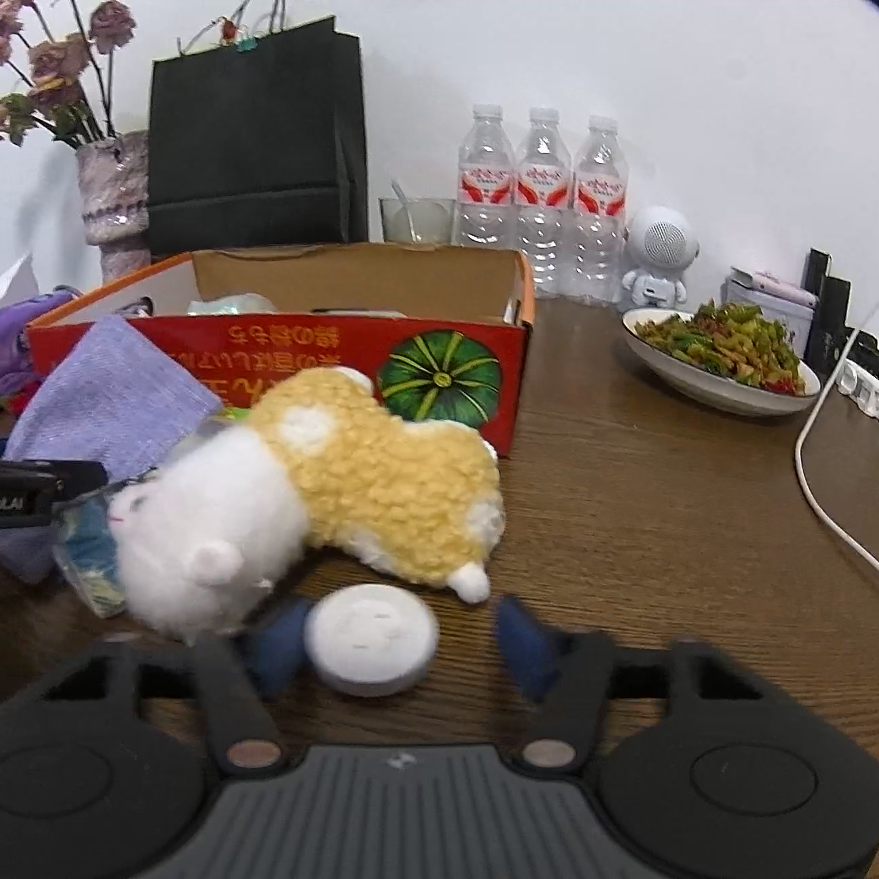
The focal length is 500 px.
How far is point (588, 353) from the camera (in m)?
0.390
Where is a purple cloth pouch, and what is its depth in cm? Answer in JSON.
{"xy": [111, 406], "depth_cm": 22.5}
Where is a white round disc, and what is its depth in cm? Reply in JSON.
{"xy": [372, 639], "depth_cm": 12.3}
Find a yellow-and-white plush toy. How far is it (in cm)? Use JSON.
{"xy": [335, 485], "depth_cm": 16.8}
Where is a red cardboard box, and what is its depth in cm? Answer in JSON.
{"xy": [293, 339], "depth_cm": 23.8}
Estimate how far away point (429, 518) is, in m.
0.165
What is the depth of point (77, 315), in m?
0.308
